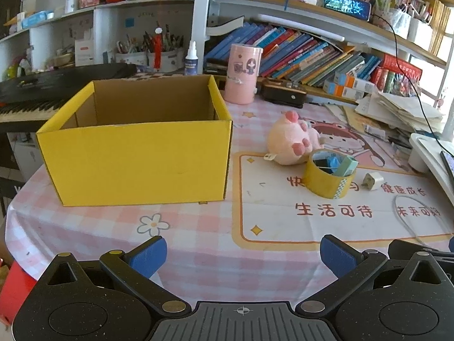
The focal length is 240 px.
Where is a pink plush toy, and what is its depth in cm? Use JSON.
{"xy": [291, 139], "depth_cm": 36.7}
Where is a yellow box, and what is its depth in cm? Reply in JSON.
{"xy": [152, 141], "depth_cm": 24.0}
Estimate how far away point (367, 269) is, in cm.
7.7
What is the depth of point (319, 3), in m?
0.587
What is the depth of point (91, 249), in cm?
25.9
